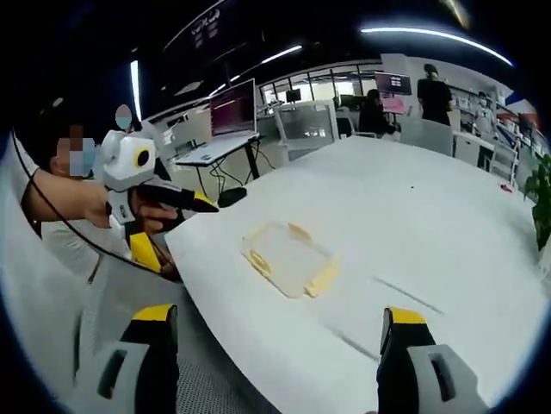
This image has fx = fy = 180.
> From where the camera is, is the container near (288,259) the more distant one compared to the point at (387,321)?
yes
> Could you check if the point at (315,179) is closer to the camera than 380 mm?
no
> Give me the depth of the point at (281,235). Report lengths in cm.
38.0
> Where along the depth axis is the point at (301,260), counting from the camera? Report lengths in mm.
314
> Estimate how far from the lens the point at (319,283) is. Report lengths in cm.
26.7
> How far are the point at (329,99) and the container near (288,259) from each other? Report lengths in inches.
45.4
